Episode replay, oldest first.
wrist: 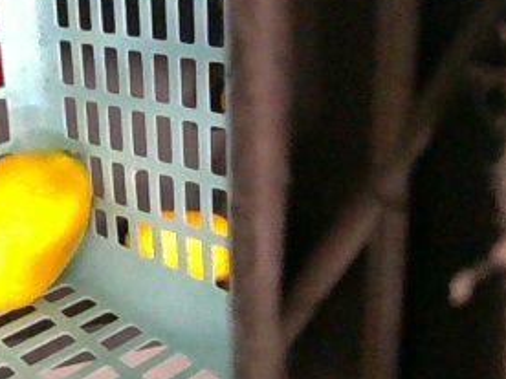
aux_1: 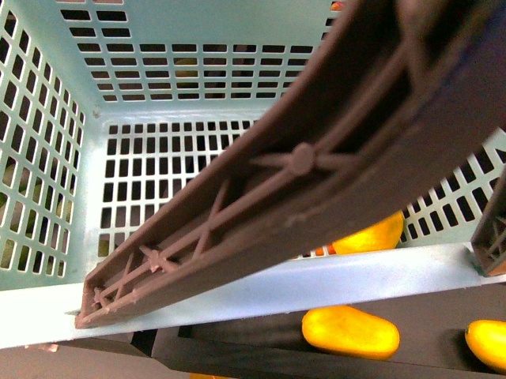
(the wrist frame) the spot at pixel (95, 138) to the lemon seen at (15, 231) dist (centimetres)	5.5
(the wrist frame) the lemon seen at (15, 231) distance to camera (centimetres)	32.3
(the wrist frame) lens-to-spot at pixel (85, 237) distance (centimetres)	36.5
